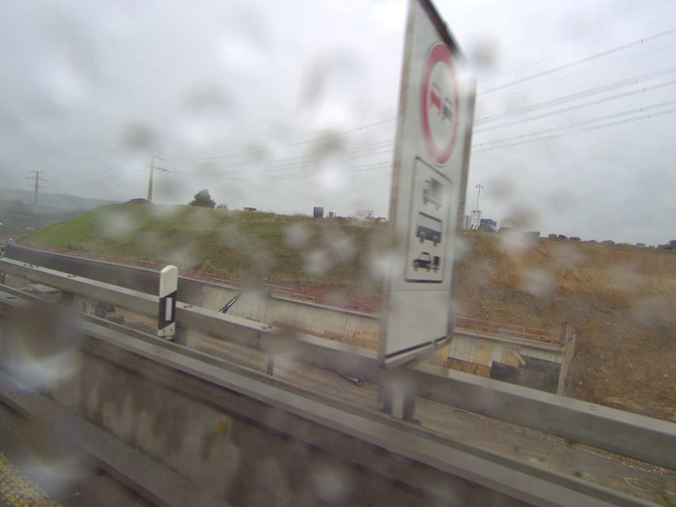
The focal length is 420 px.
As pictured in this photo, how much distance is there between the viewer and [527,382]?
32.5 meters

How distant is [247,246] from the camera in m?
67.6

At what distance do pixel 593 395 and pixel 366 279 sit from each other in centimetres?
2462

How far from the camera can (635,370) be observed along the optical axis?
38199 millimetres

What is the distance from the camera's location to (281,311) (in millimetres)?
48711

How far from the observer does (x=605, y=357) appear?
39136 millimetres

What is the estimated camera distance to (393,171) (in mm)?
2436

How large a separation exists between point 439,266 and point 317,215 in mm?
74360

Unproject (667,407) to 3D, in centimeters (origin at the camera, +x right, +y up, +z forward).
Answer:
(2703, -1213, 3385)

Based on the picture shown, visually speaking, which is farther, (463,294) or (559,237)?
(559,237)

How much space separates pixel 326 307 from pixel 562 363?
22.6 meters

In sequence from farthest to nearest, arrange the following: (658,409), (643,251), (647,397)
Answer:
(643,251)
(647,397)
(658,409)

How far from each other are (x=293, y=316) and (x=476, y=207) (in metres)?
45.4

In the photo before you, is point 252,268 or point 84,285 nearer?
point 84,285

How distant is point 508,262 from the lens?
1763 inches

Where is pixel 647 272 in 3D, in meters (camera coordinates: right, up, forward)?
(35.28, -2.14, 47.44)

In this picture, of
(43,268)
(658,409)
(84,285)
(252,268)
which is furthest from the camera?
(252,268)

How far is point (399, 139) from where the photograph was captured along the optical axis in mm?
2450

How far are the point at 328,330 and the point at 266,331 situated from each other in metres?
9.26

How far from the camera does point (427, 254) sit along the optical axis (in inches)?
101

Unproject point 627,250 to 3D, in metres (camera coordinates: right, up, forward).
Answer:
(34.94, 0.38, 50.29)

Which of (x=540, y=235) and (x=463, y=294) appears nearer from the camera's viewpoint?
(x=463, y=294)

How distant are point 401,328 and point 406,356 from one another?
8.34 ft
